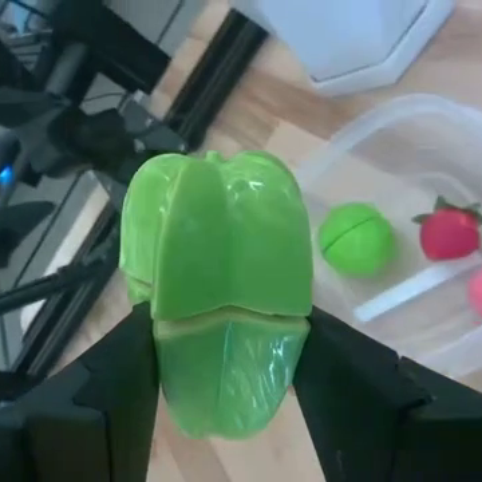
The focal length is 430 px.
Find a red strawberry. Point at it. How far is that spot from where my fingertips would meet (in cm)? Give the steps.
Where the fingertips would meet: pixel (225, 317), depth: about 10.9 cm
Red strawberry: pixel (450, 236), depth: about 25.3 cm
Ahead = object depth - fingertip depth = 25.3 - 10.9 = 14.4 cm
Right of the fingertips: about 14.6 cm
Down from the fingertips: about -2.3 cm
Total distance = sqrt(ahead^2 + right^2 + down^2) = sqrt(14.4^2 + 14.6^2 + (-2.3)^2) = 20.6 cm
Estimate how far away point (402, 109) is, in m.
0.288
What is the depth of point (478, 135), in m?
0.250
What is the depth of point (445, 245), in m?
0.255
